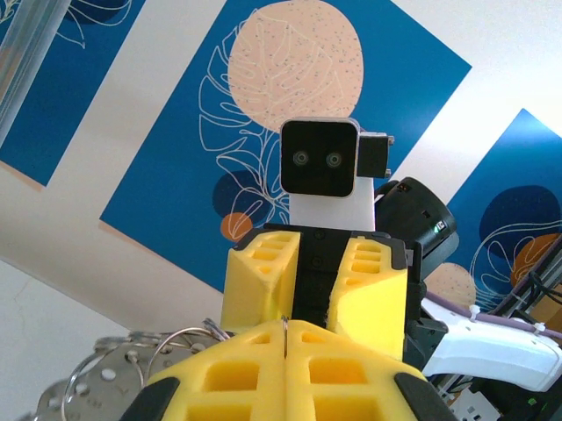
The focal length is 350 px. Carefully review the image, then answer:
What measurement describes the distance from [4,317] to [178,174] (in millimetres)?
345

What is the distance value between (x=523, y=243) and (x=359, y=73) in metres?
0.473

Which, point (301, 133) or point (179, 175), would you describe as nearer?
point (301, 133)

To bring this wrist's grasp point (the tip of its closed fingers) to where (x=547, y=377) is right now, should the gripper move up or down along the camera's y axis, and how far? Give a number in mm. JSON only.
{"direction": "down", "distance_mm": 138}

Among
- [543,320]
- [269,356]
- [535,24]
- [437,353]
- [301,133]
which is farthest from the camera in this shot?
[543,320]

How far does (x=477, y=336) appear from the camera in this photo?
321 millimetres

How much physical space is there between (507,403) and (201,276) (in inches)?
20.53

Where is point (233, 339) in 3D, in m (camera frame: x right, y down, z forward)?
(-0.011, 0.030, 0.079)

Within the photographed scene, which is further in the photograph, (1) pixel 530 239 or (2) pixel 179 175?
(1) pixel 530 239

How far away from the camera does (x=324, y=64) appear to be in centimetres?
60.4

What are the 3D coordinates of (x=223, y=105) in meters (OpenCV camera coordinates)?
(-0.104, -0.186, 0.616)

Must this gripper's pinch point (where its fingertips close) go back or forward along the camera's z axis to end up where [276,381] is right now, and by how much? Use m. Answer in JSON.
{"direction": "back", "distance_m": 0.031}

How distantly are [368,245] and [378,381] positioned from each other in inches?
3.94

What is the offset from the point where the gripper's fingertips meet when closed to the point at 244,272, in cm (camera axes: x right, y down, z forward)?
(-1.5, -1.2, 3.4)

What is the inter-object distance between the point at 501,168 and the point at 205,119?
565 mm

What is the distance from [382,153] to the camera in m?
0.182

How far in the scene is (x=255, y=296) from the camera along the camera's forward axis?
0.117m

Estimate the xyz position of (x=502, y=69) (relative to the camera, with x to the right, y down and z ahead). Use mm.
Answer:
(396, -251, 612)

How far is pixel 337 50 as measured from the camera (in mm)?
599

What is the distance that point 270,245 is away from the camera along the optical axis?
6.20 inches

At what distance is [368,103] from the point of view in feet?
2.037

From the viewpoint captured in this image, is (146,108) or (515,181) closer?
(146,108)

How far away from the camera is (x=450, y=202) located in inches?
26.20

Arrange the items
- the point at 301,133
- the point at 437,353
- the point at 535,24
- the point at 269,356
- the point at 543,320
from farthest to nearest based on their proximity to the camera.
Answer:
the point at 543,320 → the point at 535,24 → the point at 437,353 → the point at 301,133 → the point at 269,356

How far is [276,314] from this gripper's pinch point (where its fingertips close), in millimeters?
23

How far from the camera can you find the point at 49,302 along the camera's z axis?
586mm

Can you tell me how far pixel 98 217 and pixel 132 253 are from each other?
0.093m
